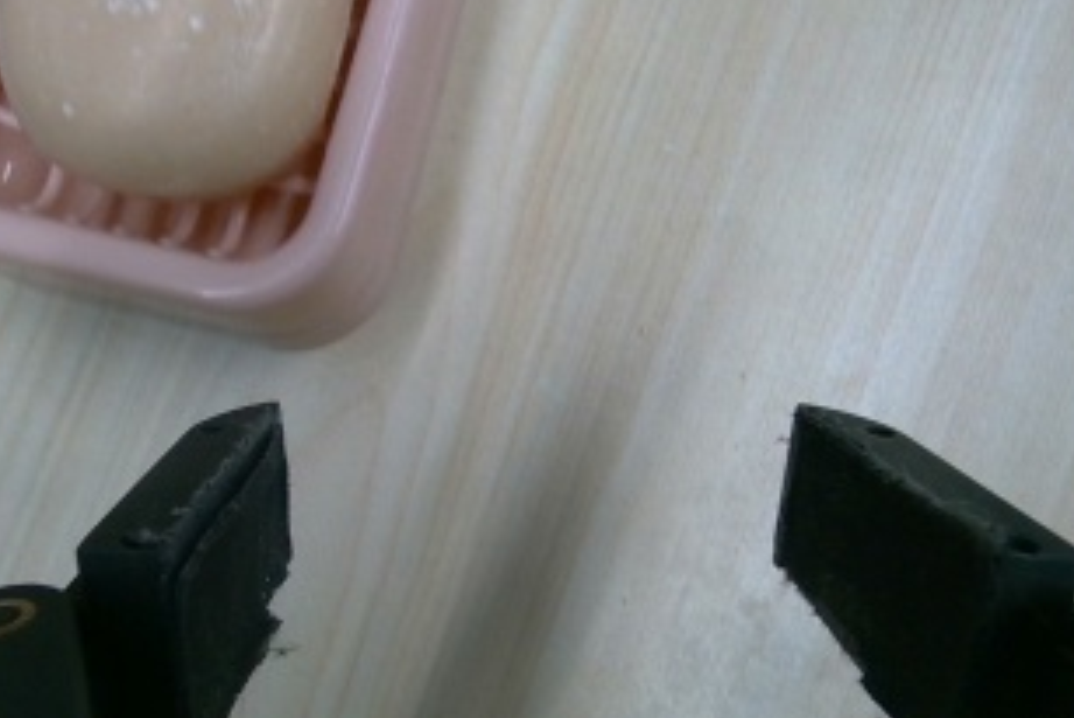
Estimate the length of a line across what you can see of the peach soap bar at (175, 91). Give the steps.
Real size: about 4.9 cm
Opposite edges: (8, 91), (330, 91)
Size in pixels = 330 - 8 = 322 px
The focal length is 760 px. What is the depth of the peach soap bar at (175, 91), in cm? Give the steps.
Distance = focal length * real size / size in pixels = 760 * 4.9 / 322 = 11.6 cm
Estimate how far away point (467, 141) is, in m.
0.151
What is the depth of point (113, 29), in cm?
10.9
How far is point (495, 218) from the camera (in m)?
0.150
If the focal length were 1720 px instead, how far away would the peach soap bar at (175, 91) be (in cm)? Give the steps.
Distance = focal length * real size / size in pixels = 1720 * 4.9 / 322 = 26.2 cm
